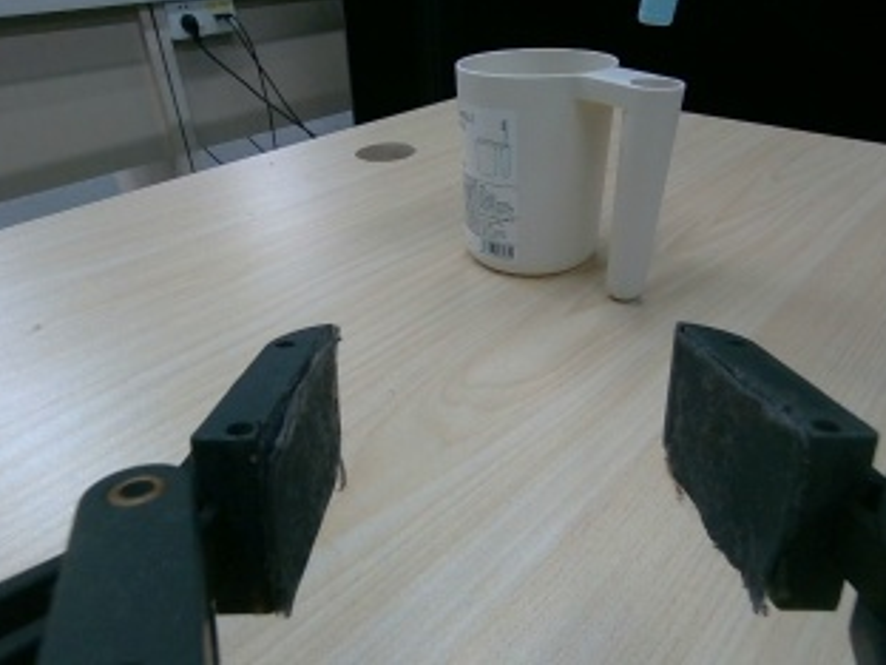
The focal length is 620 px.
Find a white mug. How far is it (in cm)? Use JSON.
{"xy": [538, 95], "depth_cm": 25.7}
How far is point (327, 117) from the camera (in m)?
1.67
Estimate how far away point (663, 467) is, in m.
0.20
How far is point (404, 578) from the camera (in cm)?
17.0
